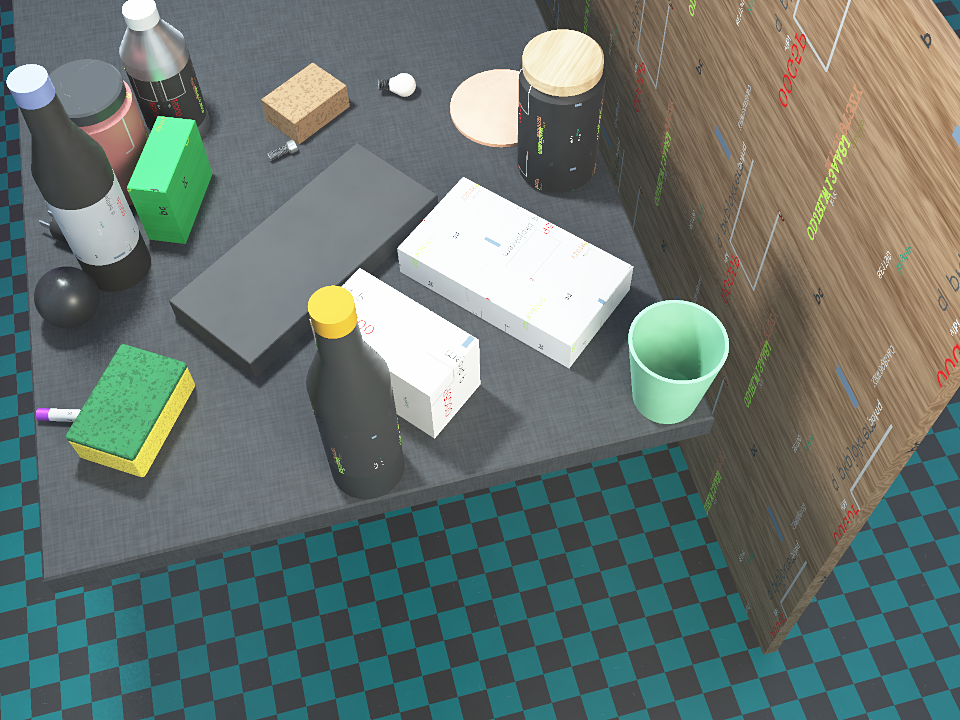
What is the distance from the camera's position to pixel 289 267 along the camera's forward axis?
98.3 centimetres

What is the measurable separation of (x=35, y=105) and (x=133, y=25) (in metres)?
0.193

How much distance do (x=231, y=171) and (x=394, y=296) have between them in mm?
275

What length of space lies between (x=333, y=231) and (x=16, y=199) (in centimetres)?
135.3

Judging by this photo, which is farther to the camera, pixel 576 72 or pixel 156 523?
pixel 576 72

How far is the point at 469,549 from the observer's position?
172.0 cm

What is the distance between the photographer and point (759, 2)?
3.769 feet

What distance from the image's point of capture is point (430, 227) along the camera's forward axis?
98.9 cm

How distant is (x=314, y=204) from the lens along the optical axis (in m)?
1.021

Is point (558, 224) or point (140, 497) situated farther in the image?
point (558, 224)

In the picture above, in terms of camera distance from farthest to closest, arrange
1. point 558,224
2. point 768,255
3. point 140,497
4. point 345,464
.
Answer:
point 768,255 → point 558,224 → point 140,497 → point 345,464

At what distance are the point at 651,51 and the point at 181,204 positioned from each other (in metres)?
0.766

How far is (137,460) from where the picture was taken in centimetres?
88.1

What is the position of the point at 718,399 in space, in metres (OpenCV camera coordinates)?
(0.337, 0.056, 1.563)

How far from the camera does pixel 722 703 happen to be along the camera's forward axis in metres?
1.589

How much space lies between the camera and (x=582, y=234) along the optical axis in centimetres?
102.8

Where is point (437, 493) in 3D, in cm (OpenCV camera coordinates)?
(-3.5, 11.0, 90.8)
